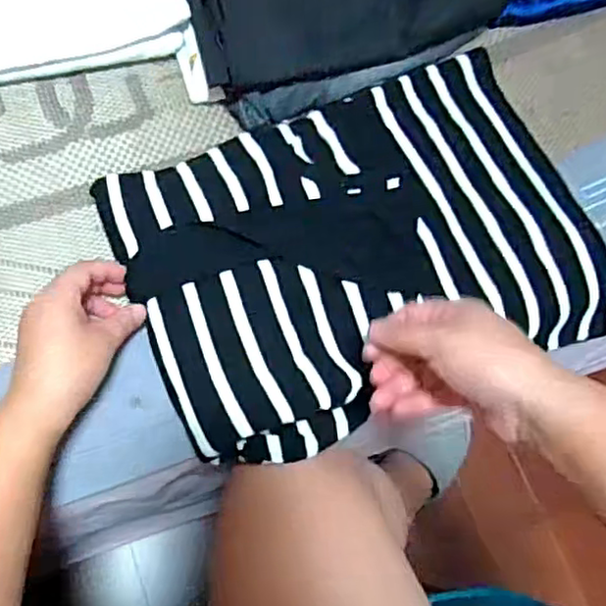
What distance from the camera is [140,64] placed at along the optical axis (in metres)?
0.607

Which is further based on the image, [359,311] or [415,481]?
[415,481]

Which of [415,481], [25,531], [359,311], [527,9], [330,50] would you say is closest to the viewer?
[25,531]

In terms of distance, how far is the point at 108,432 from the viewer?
0.482 metres

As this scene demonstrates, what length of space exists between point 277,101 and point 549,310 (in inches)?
11.72

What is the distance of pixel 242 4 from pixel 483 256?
0.983ft

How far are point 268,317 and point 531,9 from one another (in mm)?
415

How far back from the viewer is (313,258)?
0.538 meters

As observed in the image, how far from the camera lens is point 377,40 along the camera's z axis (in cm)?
63.6

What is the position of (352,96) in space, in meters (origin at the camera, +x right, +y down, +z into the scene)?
(0.039, -0.185, 0.632)

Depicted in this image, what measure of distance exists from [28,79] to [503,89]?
445 mm

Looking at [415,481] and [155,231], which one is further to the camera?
[415,481]

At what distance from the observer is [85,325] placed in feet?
1.470

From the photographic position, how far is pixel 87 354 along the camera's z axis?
0.442 m

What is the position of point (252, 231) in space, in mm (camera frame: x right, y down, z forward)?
(-44, -54, 526)

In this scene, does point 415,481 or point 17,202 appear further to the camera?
point 415,481

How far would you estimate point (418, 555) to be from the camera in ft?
3.218

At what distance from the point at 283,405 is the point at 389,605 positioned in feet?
0.589

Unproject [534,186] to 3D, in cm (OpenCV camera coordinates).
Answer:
(19.6, -9.7, 62.3)

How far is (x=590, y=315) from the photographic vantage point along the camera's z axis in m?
0.618

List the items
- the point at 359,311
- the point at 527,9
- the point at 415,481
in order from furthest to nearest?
the point at 415,481
the point at 527,9
the point at 359,311

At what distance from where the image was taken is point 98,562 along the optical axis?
0.903m

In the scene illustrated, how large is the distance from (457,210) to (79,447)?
37.9 centimetres
